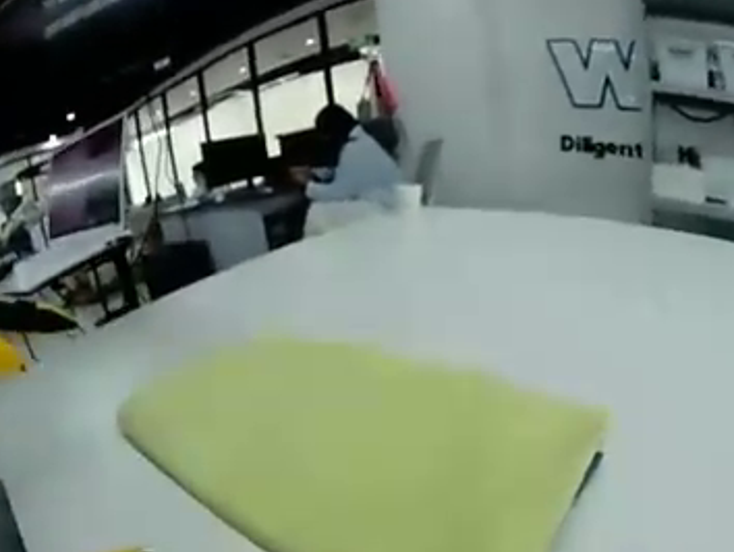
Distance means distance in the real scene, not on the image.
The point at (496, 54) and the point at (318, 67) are 2.08m apart.
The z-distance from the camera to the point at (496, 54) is 2.41m.
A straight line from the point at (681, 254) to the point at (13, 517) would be 1.04m long.
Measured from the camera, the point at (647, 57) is 1.57m away.
